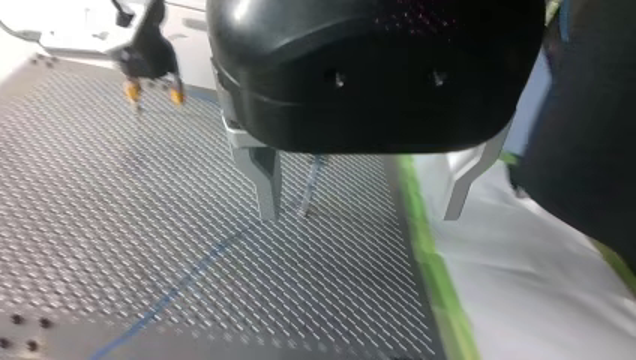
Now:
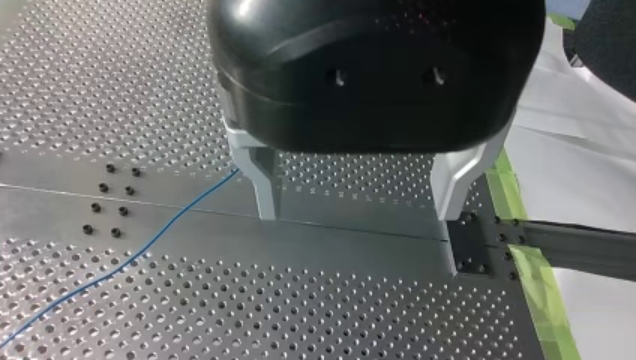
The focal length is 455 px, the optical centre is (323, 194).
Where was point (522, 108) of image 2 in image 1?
[470, 243]
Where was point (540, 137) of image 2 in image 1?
[490, 272]
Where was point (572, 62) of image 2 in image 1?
[517, 192]
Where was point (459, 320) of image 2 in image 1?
out of view
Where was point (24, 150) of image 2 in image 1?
out of view
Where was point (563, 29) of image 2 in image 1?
[507, 165]
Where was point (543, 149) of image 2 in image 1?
[494, 285]
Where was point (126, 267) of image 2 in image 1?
out of view
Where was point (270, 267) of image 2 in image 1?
out of view
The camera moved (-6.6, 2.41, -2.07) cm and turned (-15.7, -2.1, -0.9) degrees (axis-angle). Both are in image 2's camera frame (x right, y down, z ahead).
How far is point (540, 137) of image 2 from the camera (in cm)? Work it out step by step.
Same point in image 1: (490, 272)
Lens distortion: small
Without the rotation = (490, 272) rotated by (15.7, 2.1, 0.9) degrees = (507, 149)
Parallax in x = 507 - 540 = -33 px
Pixels from centre = 507 - 323 = 184 px
Depth = (focal length * move right - pixels from centre * move ahead) / parallax = (455 * (-6.6) - 184 * (-2.07)) / (-33) = (-3003 - (-380.88)) / (-33) = -2622.12 / (-33) = 79.5 cm
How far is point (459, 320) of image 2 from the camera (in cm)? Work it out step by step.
Same point in image 1: out of view, so can't triangulate
Depth: about 54.9 cm
